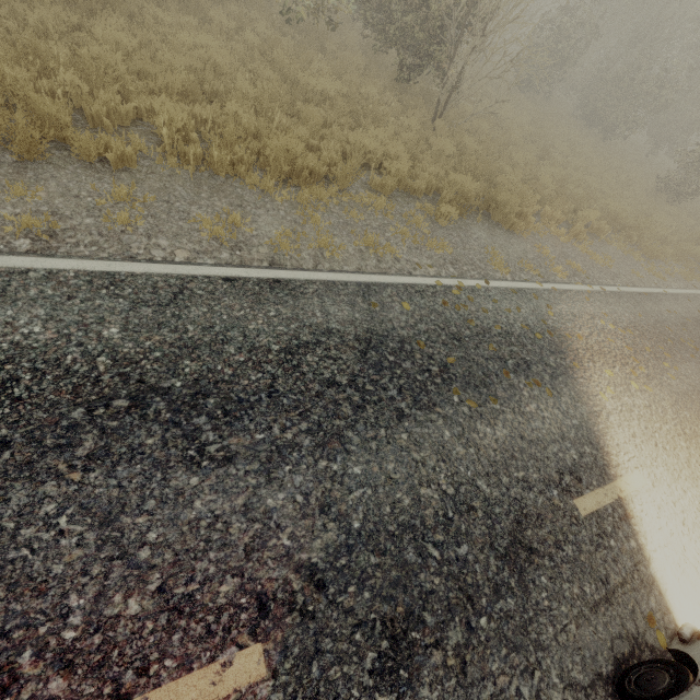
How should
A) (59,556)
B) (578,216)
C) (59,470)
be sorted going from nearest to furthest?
1. (59,556)
2. (59,470)
3. (578,216)

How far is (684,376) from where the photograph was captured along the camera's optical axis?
677 centimetres

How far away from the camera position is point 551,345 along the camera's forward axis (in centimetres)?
576

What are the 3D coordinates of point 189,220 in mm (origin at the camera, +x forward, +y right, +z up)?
(4684, -2144, 1734)

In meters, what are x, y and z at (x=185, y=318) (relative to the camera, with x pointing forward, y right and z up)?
(3.56, -1.67, 0.32)

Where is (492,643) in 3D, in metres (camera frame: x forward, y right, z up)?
(2.76, 1.12, -2.31)

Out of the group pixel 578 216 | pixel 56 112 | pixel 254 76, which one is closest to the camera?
pixel 56 112

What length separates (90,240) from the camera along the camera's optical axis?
3.93 meters

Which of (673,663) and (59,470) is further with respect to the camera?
(673,663)

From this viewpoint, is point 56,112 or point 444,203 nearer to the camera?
point 56,112

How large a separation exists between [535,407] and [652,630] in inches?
92.6

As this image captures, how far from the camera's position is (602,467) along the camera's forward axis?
4.40m

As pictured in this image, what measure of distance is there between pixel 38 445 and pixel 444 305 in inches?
191

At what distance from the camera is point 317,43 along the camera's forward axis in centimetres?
1144

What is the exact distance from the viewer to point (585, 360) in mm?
5840

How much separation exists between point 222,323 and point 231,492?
1.75 m

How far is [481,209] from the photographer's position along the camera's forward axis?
28.1ft

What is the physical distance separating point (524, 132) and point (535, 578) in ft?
56.8

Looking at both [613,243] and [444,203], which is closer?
[444,203]

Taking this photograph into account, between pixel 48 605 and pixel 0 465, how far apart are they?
0.96 metres

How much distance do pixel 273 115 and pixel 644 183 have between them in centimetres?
1976

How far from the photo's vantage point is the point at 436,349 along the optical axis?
4656mm

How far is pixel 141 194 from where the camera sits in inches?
185
